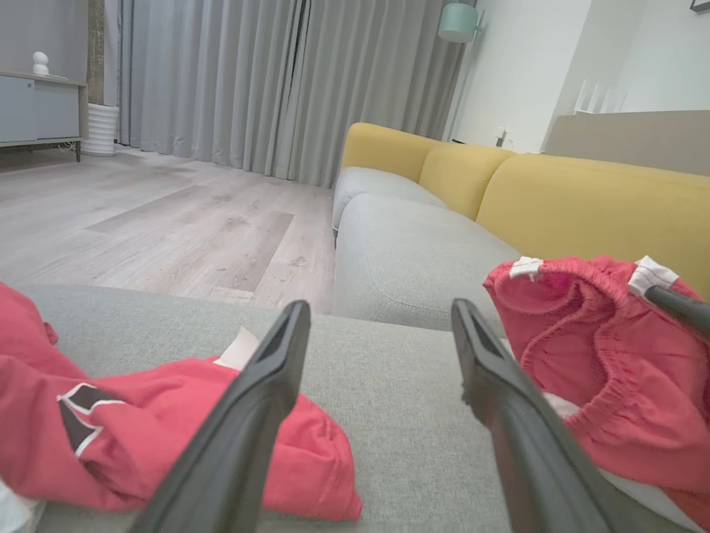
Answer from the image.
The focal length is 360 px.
Now find how far the garment at pixel (x=614, y=386) is from the spot at (x=374, y=316). (in m) Digits only. 0.44
The spot at (x=222, y=174) is how far from the yellow backrest at pixel (x=644, y=207) in m? Digits only. 3.04
Am I right that the spot at (x=435, y=94) is closer to the camera than the yellow backrest at pixel (x=644, y=207), or not? (Y/N) N
I'd like to know which is nearer the camera: the garment at pixel (x=614, y=386) or the spot at (x=374, y=316). garment at pixel (x=614, y=386)
How far from the spot at (x=177, y=76) is the spot at (x=435, y=94) in m? Digits only. 2.31
